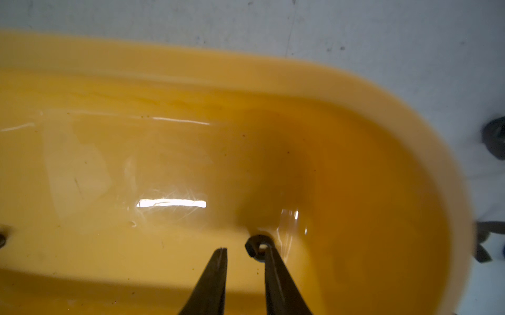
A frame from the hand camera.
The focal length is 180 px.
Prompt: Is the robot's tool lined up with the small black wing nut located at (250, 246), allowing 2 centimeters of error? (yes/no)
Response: Yes.

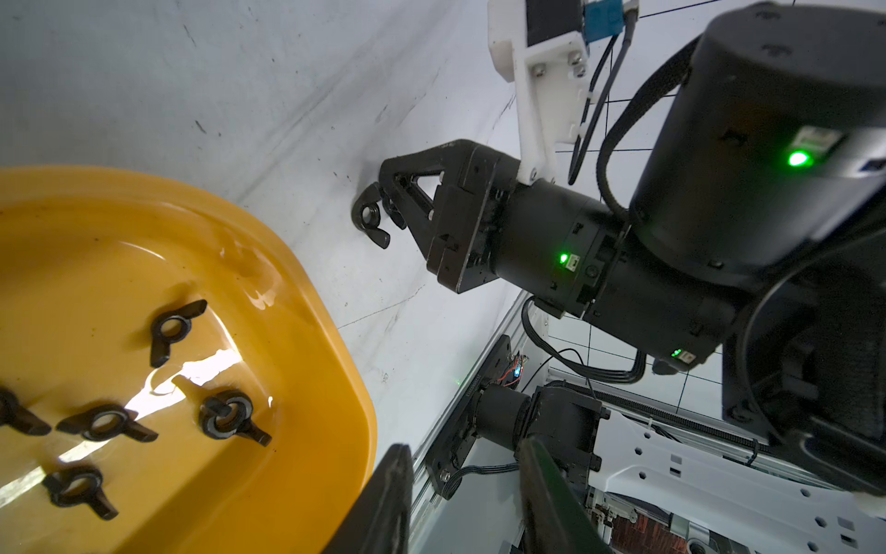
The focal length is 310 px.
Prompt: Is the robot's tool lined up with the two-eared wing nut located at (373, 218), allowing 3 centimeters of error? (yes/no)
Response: No.

